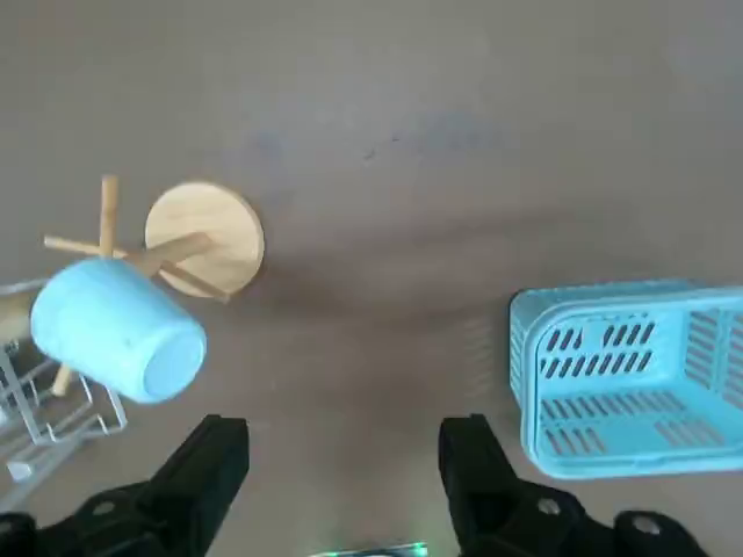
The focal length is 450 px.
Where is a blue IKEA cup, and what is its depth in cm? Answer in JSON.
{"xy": [101, 319], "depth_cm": 26.3}
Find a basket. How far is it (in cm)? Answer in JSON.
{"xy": [628, 368], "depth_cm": 61.3}
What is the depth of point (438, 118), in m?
0.536
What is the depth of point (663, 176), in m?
0.554
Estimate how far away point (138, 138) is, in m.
0.542
